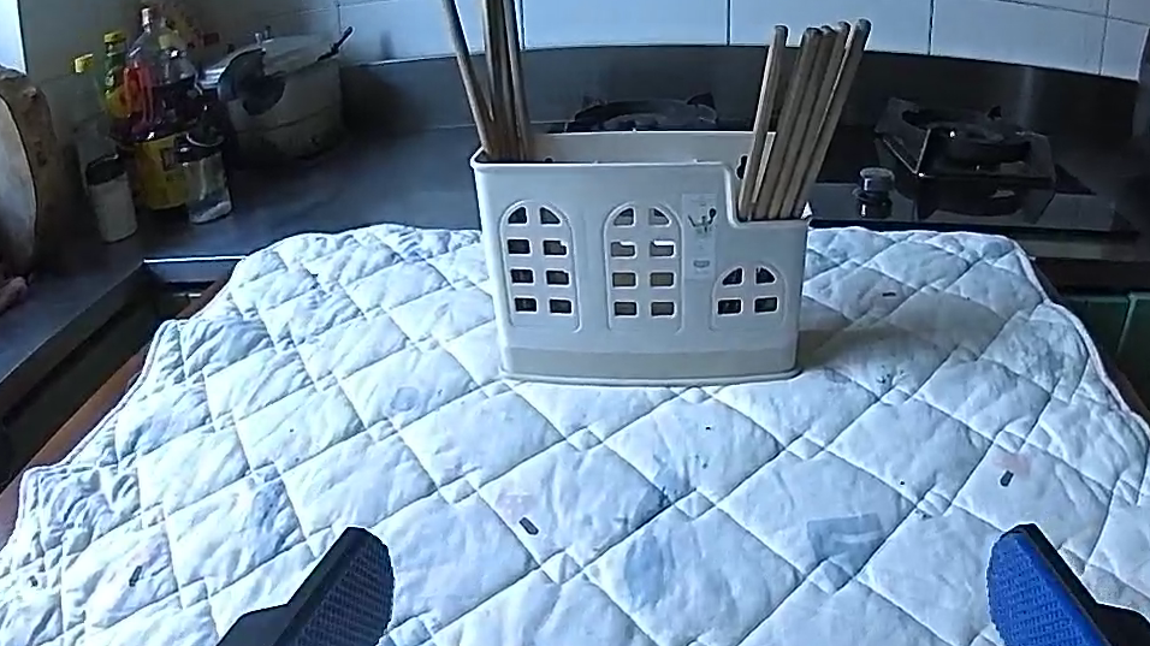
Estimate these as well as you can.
Question: The rice cooker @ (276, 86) sits toward which compass direction, west or east, if this photo was taken with the camera level and looking south?
Answer: East.

Question: If arms enter from the left and right edges of the photo and the nearer arm always does the grasp, should the right arm take the rice cooker?
Answer: No.

